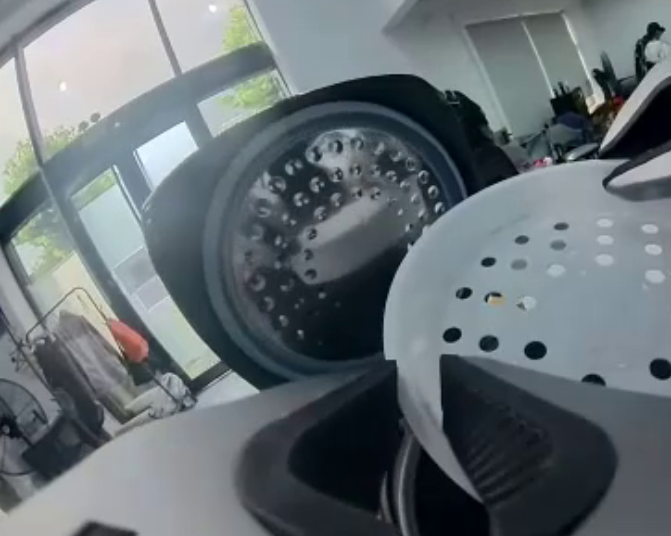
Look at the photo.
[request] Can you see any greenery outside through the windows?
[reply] Yes, on the left.
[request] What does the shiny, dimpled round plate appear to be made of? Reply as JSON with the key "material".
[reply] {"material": "metal"}
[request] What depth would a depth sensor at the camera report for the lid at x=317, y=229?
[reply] The camera is 214 mm from the lid at x=317, y=229.
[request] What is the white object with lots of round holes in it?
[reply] It looks like a perforated steamer tray.
